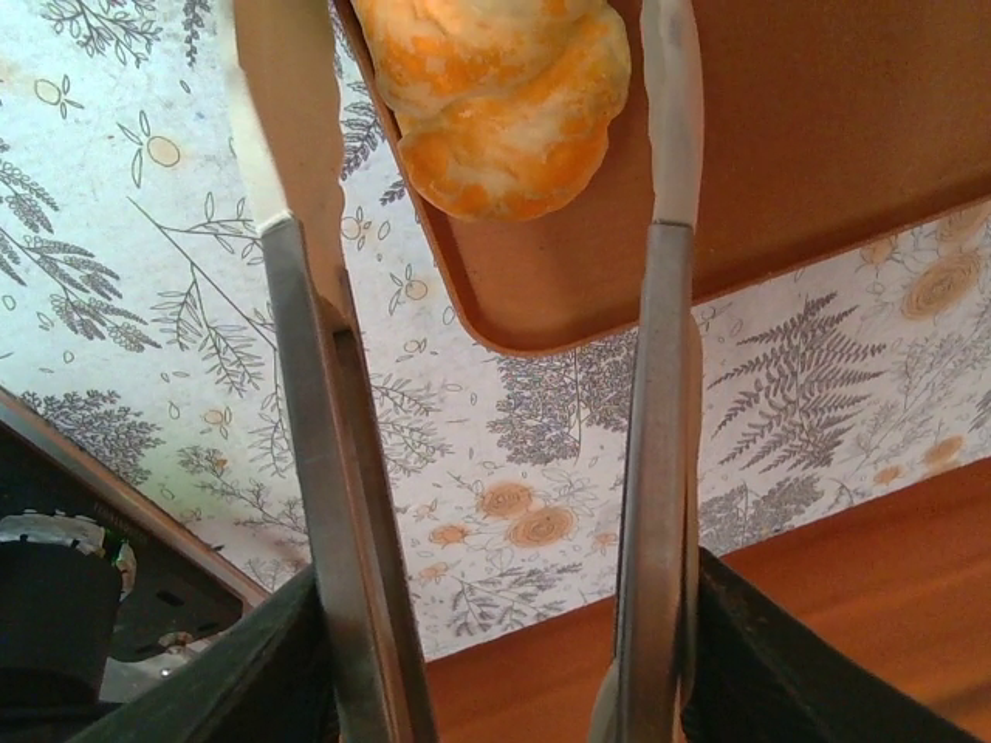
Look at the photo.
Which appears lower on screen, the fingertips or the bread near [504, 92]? the fingertips
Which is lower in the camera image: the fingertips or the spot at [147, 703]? the spot at [147, 703]
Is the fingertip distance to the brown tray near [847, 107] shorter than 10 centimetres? no
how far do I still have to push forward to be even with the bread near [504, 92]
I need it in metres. approximately 0.077 metres
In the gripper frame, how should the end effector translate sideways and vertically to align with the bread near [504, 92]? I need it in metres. left 0.001 metres and up 0.068 metres
